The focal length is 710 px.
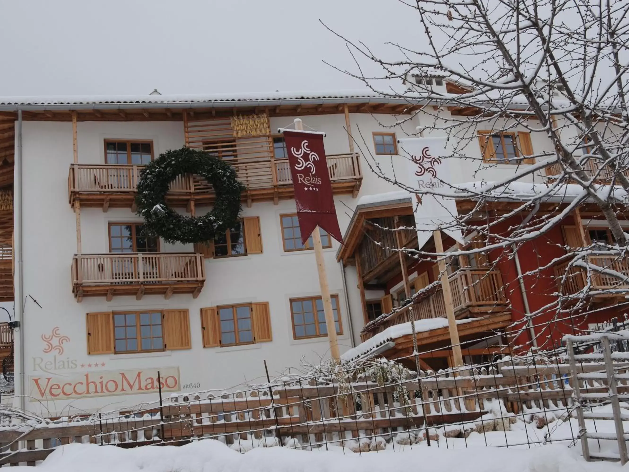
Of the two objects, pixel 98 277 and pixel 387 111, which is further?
pixel 387 111

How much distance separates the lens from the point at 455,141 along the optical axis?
75.9 ft

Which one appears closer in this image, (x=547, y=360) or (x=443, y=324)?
(x=547, y=360)

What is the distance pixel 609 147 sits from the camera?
6.34 m

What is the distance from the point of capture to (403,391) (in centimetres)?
942

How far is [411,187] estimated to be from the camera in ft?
20.3

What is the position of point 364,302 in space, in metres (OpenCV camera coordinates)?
(1.57, 2.09, 22.30)

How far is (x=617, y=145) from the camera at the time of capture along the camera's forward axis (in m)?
6.22

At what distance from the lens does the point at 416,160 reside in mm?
12626

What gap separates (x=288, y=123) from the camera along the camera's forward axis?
2483 centimetres

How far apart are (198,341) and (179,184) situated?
16.6 feet

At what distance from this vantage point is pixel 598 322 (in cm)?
1714

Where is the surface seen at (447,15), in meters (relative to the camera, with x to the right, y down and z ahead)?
(1.08, -1.80, 5.79)

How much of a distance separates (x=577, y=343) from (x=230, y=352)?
1484 centimetres

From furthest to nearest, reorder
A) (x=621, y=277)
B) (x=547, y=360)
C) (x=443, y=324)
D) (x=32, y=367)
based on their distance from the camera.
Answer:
(x=32, y=367)
(x=443, y=324)
(x=547, y=360)
(x=621, y=277)

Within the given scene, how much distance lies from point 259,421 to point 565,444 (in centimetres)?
429

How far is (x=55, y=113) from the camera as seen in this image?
2275 centimetres

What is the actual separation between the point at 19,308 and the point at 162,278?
4257mm

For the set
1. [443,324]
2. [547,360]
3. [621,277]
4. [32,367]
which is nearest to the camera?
[621,277]

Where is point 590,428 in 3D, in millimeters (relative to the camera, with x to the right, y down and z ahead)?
(2987, 2079, 7668)

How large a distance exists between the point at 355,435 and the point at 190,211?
1500 cm

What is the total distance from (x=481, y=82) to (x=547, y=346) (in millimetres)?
11381

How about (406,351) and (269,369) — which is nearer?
(406,351)
